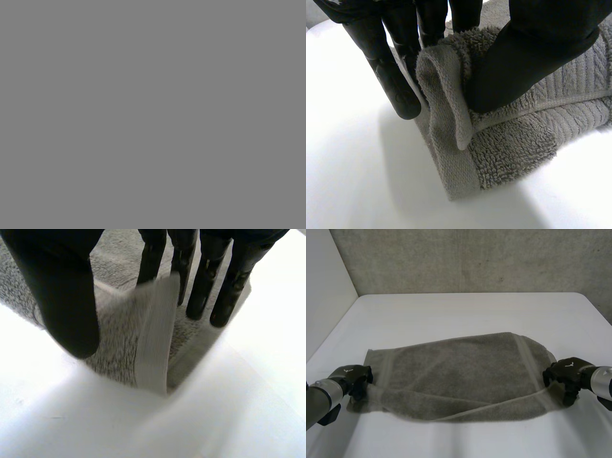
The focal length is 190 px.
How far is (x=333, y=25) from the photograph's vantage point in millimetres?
509

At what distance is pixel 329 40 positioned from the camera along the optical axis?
1.363ft

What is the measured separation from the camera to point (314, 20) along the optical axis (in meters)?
0.567

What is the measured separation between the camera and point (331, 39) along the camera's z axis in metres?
0.417
